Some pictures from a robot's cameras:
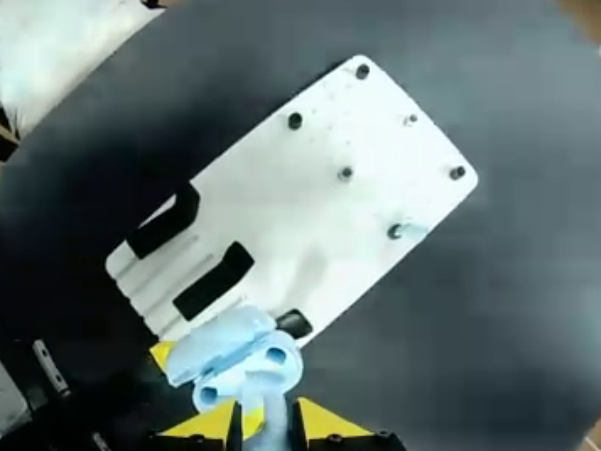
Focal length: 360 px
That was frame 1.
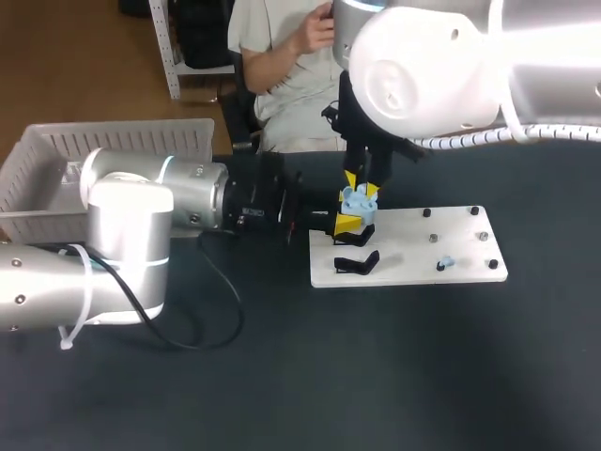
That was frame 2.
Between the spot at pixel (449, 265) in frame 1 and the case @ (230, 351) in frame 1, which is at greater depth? the spot at pixel (449, 265) in frame 1
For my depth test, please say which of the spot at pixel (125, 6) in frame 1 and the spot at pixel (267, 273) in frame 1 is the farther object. the spot at pixel (125, 6) in frame 1
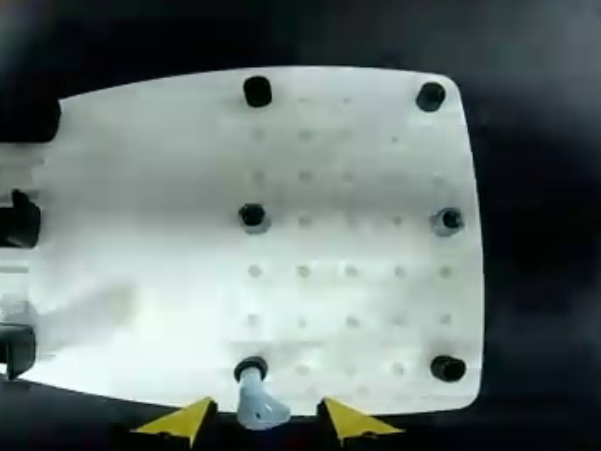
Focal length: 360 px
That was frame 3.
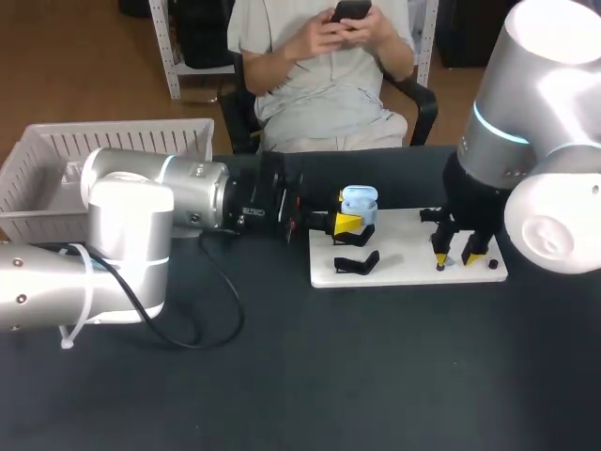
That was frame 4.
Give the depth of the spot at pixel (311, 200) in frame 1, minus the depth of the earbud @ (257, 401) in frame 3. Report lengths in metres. 0.182 m
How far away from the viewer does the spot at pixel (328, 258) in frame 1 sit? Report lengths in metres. 0.276 m
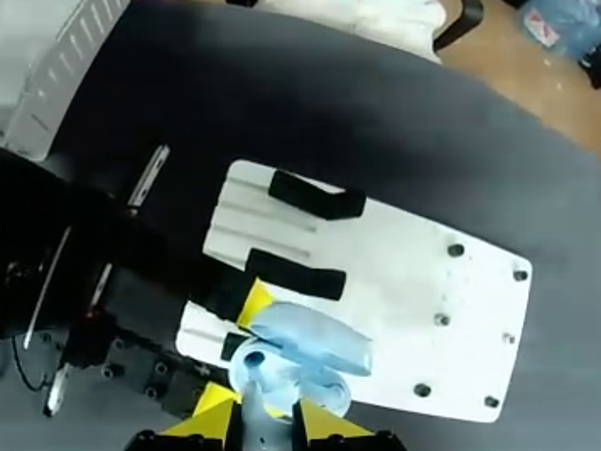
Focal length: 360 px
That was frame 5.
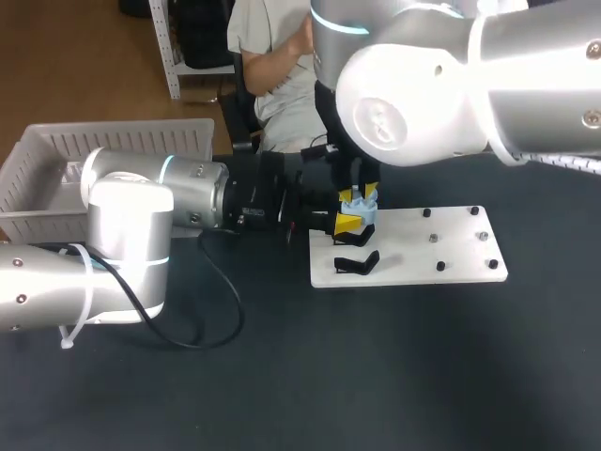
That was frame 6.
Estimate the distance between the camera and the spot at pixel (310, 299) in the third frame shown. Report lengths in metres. 0.141 m
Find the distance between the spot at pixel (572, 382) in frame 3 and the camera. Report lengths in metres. 0.135 m
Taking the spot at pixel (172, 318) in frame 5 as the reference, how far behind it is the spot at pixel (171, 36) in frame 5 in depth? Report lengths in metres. 0.055 m
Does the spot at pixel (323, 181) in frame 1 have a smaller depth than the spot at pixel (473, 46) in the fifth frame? yep
